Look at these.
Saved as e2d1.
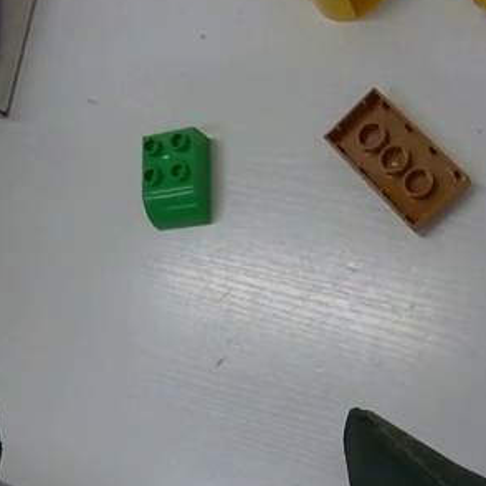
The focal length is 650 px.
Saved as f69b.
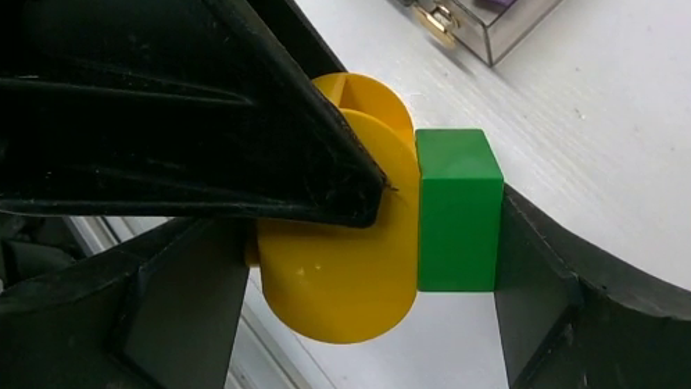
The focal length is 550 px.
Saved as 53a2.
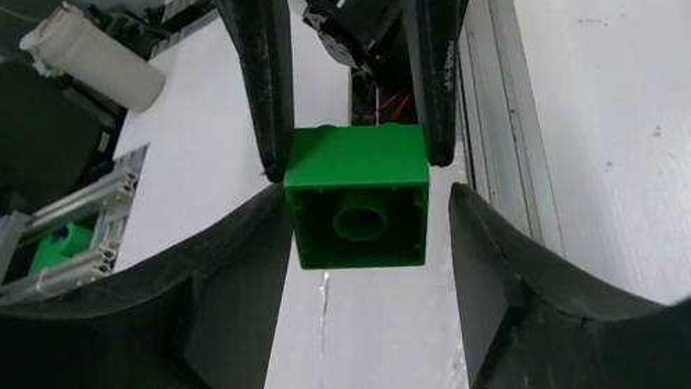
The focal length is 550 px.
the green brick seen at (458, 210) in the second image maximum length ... 0.042 metres
